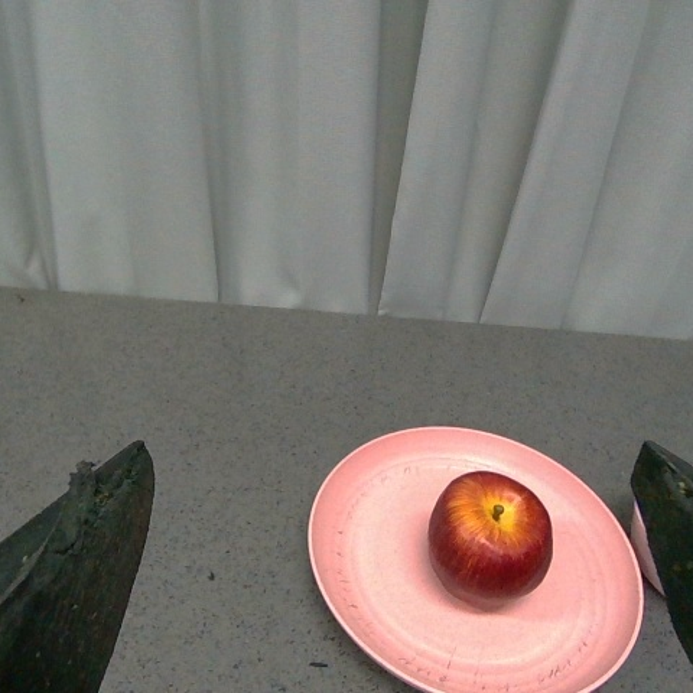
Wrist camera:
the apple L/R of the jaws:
Right
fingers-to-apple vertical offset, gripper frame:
19.9 centimetres down
